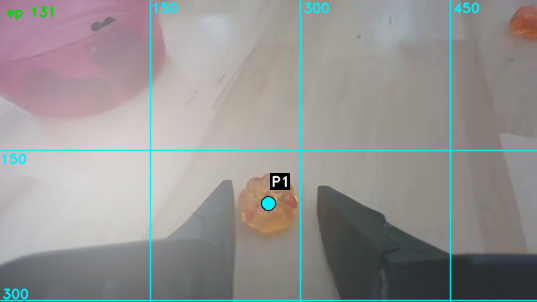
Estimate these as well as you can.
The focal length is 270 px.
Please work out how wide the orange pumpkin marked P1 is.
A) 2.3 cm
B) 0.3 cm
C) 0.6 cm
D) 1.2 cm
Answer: A
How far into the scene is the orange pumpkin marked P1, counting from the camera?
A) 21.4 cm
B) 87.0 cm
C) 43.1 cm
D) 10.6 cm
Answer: D
